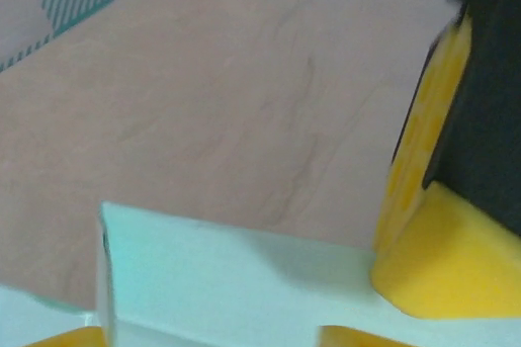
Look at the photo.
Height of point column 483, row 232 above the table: 7.6 inches
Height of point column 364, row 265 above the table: 6.3 inches
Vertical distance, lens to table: 10.2 inches
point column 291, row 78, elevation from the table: 0.0 inches
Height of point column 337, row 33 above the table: 0.0 inches
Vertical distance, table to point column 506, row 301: 7.1 inches
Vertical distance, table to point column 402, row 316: 6.1 inches
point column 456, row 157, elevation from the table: 7.9 inches
